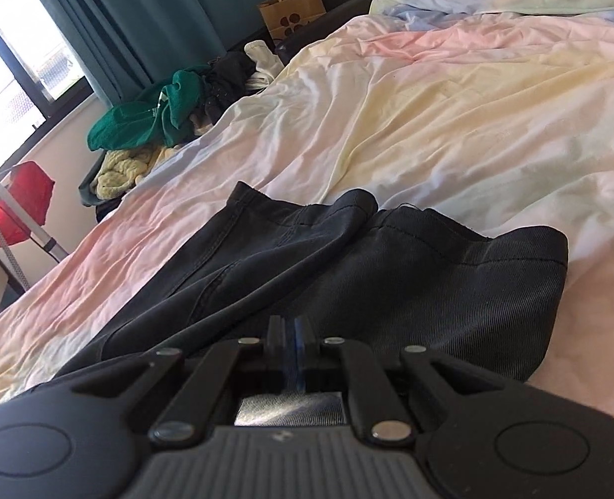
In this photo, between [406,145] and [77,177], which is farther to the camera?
[77,177]

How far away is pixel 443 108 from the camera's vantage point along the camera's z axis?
0.430 meters

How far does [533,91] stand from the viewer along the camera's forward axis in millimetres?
355

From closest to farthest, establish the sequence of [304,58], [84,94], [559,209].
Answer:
[559,209]
[304,58]
[84,94]

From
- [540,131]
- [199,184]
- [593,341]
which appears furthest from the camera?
[199,184]

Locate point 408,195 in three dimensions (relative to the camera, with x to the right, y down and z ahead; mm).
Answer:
(103, -54, 364)

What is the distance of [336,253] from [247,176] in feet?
0.953

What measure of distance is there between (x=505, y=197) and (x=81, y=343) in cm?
54.8

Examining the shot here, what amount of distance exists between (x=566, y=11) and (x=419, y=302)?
639mm

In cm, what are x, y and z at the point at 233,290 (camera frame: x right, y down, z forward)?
(-6.6, 3.7, 33.3)

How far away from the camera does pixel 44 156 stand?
146.1 cm

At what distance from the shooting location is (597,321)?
184 millimetres

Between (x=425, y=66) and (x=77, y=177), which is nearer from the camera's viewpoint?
(x=425, y=66)

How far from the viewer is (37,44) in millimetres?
1275

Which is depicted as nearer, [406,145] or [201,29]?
[406,145]

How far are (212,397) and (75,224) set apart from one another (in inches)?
76.53

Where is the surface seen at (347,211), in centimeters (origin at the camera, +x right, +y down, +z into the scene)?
(3.5, -3.3, 32.6)

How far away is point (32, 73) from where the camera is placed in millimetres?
1333

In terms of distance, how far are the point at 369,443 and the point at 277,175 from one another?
479mm

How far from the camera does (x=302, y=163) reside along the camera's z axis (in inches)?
19.53

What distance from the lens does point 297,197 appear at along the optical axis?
0.447 meters

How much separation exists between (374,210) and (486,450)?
28.7 cm

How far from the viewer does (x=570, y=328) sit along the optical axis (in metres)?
0.194
